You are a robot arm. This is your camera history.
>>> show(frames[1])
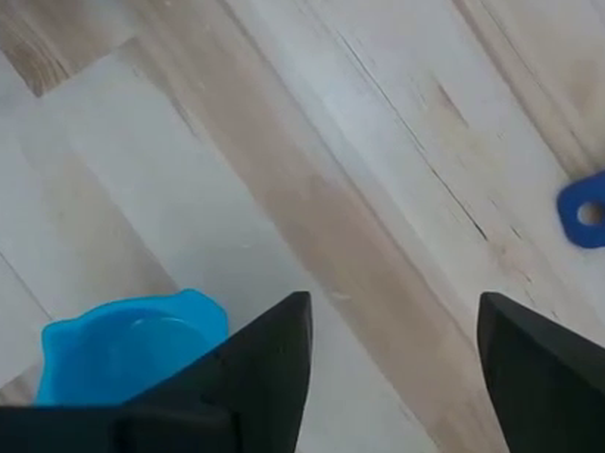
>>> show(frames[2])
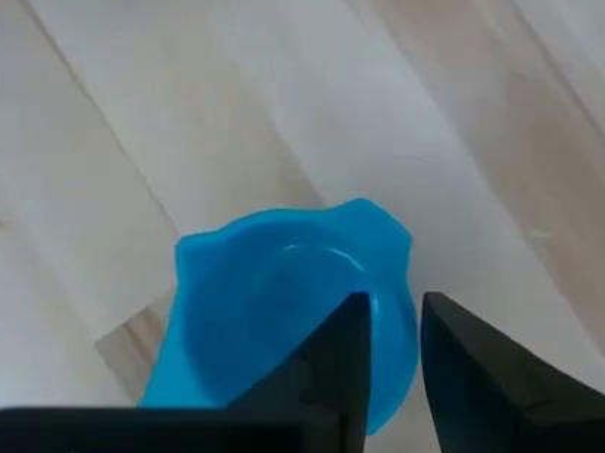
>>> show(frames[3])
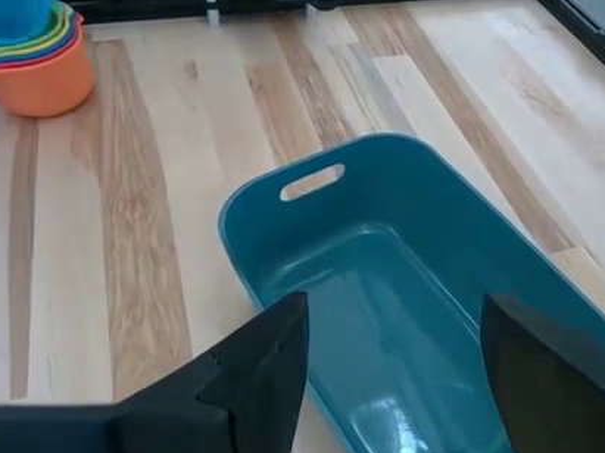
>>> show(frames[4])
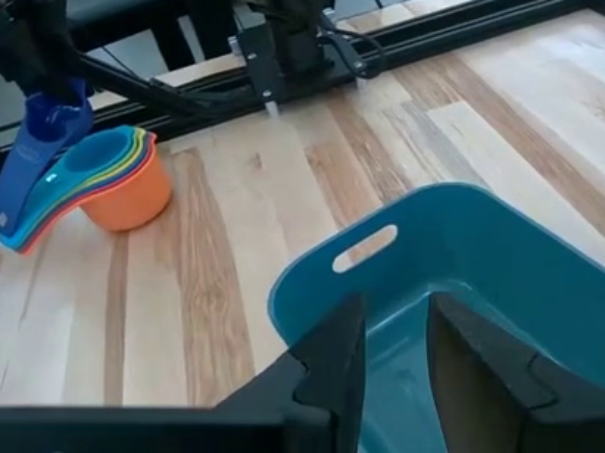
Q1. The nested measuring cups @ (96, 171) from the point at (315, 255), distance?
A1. 242 mm.

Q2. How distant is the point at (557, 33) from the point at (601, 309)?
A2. 450 mm.

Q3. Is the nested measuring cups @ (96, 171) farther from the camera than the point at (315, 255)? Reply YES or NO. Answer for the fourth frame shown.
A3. YES.

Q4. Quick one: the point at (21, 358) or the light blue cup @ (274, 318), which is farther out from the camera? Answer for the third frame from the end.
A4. The point at (21, 358).

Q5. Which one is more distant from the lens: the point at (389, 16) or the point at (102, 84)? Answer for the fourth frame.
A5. The point at (389, 16).

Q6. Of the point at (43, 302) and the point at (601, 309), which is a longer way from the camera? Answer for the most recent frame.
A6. The point at (43, 302).

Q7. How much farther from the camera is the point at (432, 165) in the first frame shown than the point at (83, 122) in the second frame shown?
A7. 32 mm.

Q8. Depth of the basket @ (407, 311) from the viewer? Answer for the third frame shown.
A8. 317 mm.

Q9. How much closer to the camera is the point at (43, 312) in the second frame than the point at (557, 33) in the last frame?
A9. 389 mm.

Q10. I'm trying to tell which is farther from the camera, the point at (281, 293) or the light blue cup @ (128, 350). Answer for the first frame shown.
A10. The point at (281, 293).

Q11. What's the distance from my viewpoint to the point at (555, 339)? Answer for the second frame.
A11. 125 mm.

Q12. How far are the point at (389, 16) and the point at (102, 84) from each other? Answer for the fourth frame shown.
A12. 382 mm.

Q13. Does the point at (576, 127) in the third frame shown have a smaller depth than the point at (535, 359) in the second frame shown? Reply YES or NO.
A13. NO.

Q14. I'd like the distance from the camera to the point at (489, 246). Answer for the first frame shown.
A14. 186 mm.

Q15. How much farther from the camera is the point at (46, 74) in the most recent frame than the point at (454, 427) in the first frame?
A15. 242 mm.

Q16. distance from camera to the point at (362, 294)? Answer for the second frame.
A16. 102 mm.

